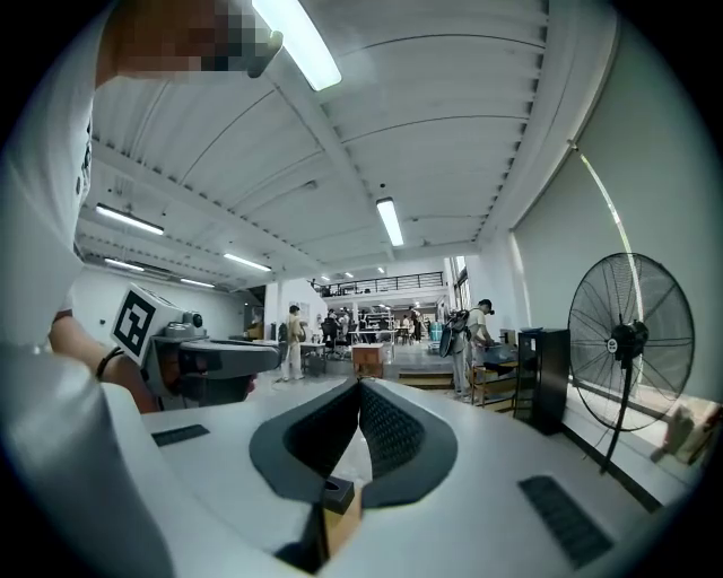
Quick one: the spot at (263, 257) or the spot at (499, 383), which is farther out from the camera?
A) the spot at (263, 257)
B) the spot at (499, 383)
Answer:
A
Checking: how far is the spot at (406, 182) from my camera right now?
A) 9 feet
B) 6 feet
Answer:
B
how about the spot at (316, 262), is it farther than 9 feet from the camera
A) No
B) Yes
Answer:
B
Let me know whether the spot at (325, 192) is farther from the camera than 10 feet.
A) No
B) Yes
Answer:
A
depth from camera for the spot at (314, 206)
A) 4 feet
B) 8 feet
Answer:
B
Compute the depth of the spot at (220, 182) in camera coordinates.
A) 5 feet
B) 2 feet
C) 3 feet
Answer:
A
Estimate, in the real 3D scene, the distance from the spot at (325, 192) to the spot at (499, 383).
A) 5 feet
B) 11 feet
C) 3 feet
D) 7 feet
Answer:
B
